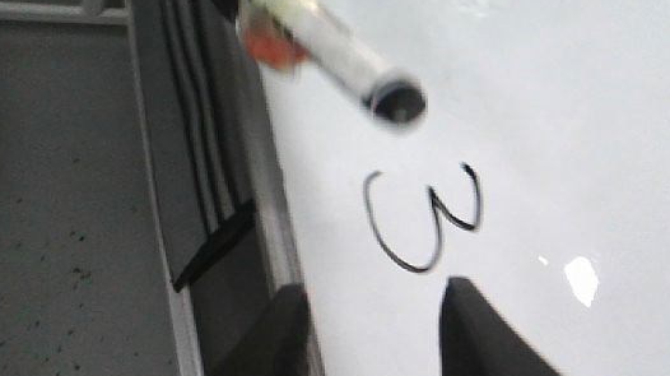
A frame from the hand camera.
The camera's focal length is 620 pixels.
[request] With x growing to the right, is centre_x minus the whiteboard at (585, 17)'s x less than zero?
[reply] Yes
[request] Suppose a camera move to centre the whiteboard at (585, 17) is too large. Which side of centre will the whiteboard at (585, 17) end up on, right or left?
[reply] Left
